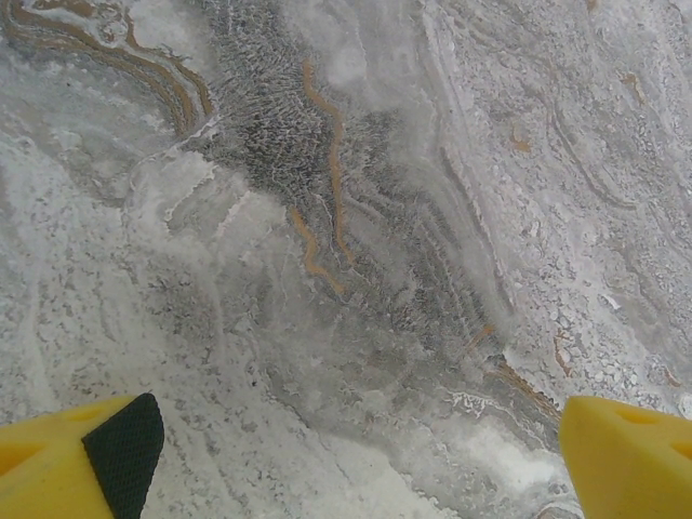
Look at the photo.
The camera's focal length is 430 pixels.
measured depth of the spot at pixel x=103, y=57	11 centimetres.
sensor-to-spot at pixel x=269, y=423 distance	12 centimetres.
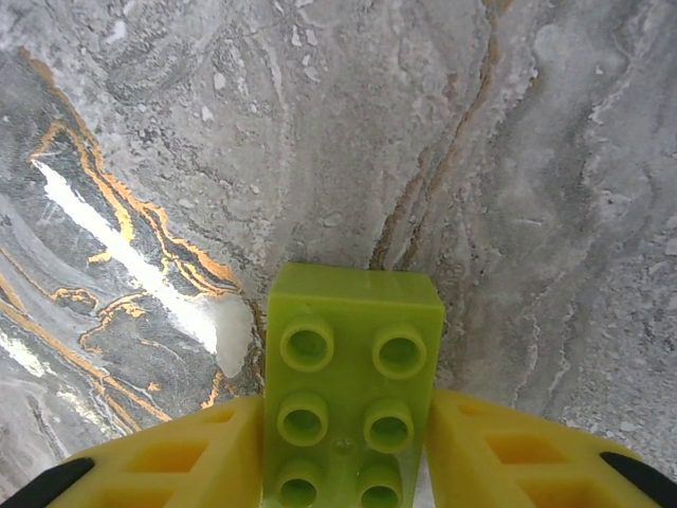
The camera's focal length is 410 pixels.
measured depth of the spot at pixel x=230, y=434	7 centimetres.
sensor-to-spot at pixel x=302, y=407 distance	7 centimetres.
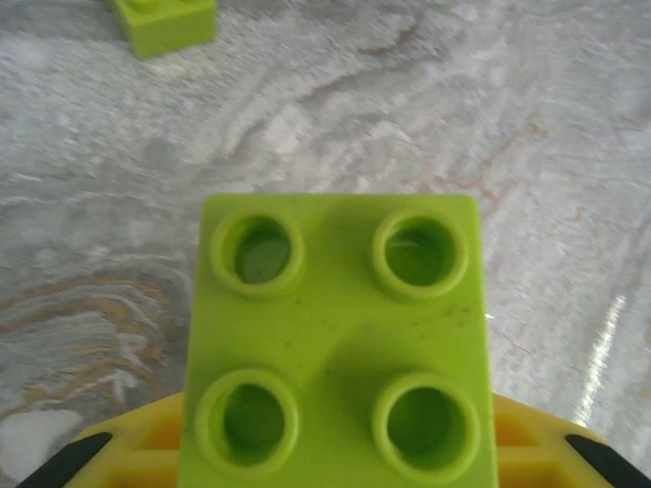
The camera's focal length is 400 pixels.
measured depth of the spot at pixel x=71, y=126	14 centimetres.
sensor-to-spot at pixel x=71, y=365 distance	12 centimetres.
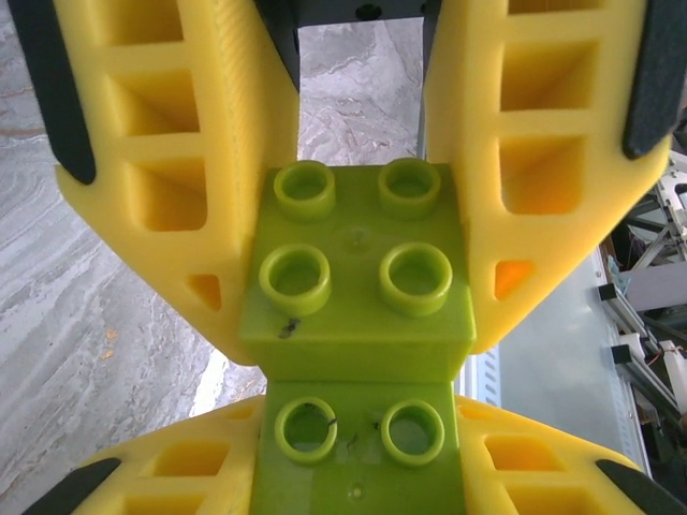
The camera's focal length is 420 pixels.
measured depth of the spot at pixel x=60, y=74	5 centimetres.
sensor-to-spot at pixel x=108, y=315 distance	16 centimetres.
